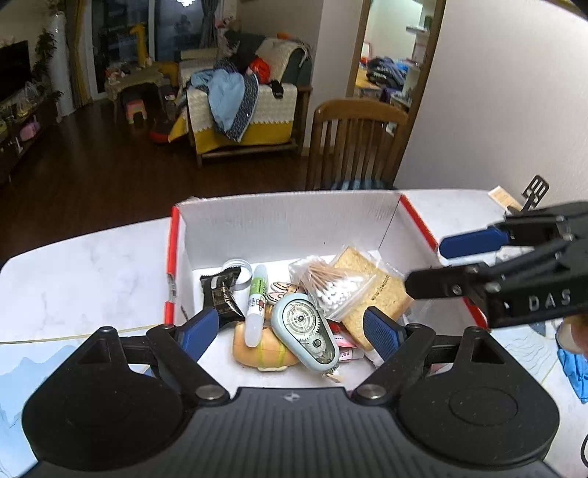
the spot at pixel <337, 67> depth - 167.3 centimetres
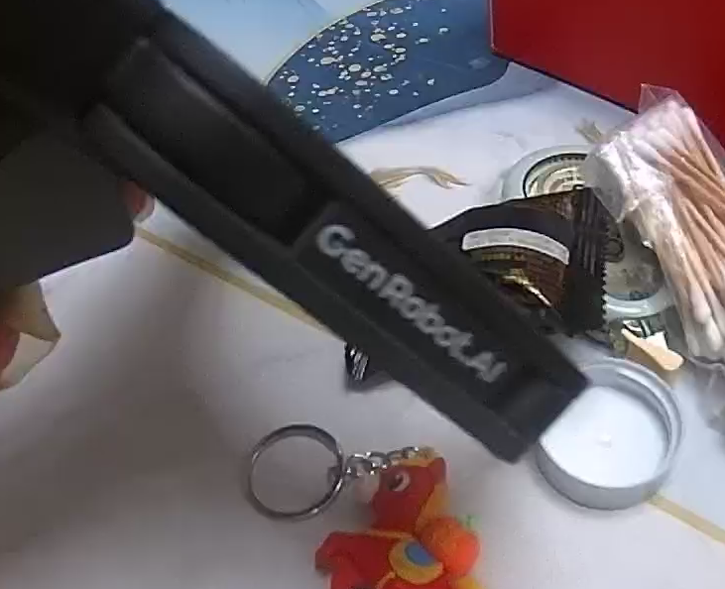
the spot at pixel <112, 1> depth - 8.5 centimetres
